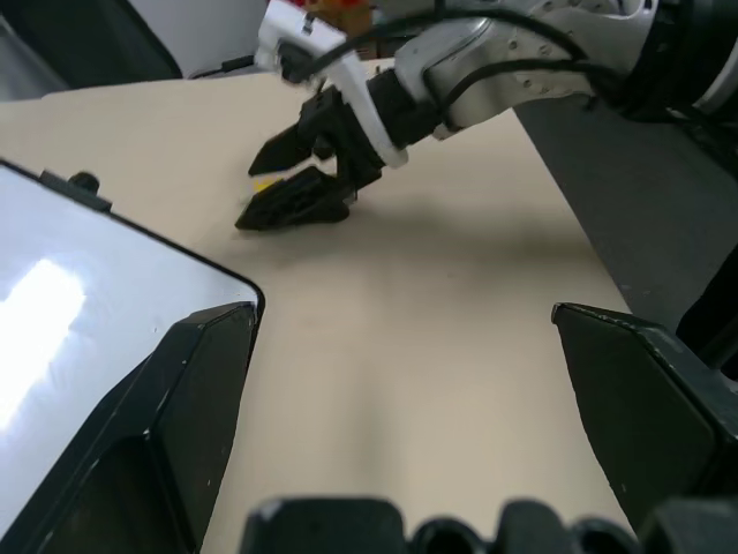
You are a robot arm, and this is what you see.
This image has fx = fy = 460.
Of the two, the point at column 338, row 251 and the point at column 434, row 330, the one nearest the camera is the point at column 434, row 330.
From where the picture was taken, the point at column 140, row 230 is about 23.4 cm away.
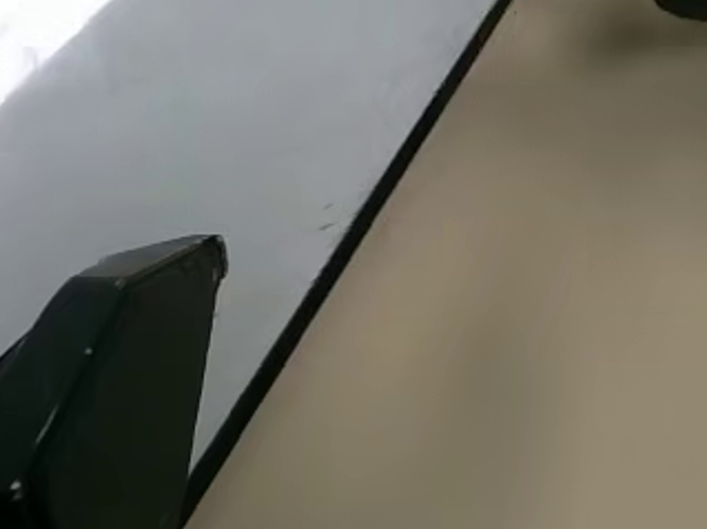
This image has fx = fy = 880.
Of the two, the point at column 136, row 268 and the point at column 29, row 198, the one nearest the camera is the point at column 136, row 268.
From where the picture was taken, the point at column 444, row 244 is about 22.5 cm away.
